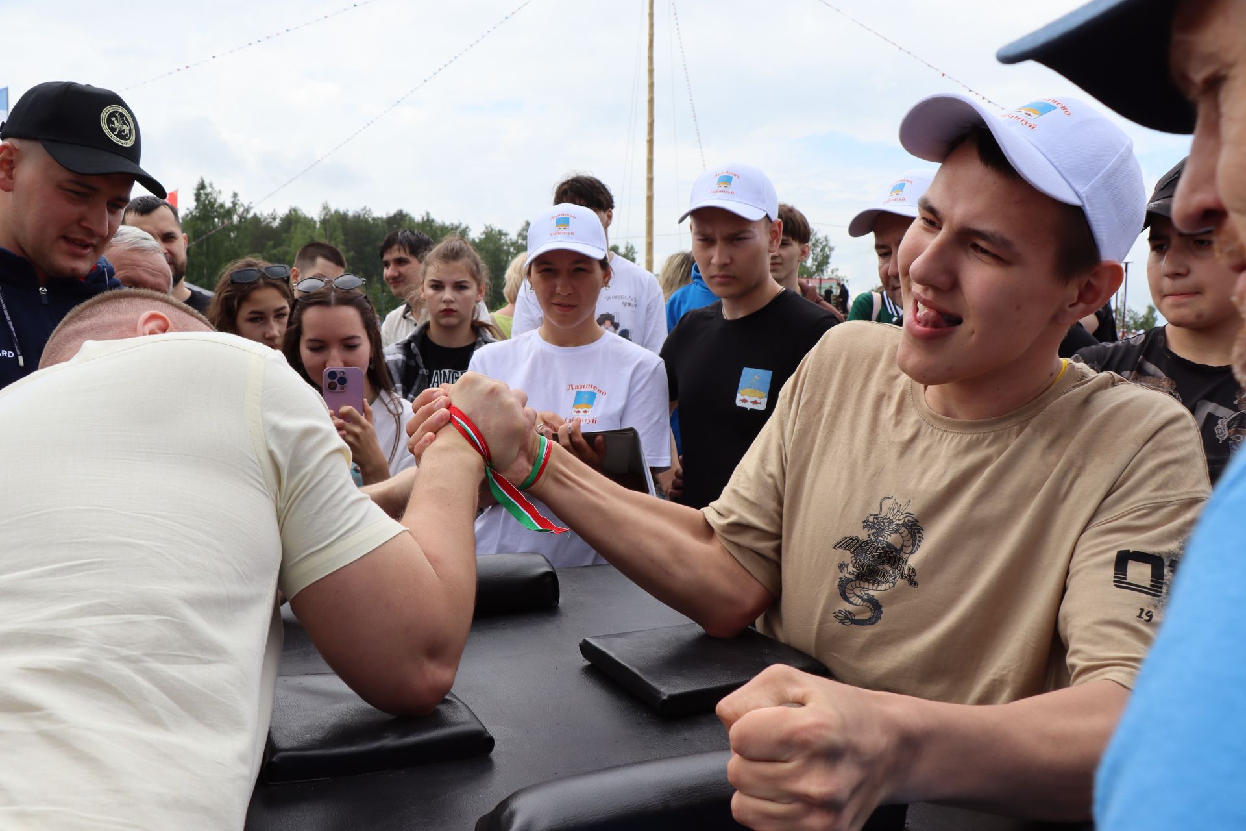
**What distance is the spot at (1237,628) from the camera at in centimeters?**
60.6 centimetres.

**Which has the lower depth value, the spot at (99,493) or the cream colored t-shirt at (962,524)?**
The spot at (99,493).

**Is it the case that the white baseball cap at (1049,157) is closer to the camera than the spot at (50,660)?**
No.

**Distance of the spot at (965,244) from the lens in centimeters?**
128.6 centimetres.

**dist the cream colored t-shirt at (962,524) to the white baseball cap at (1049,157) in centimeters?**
37.0 centimetres.

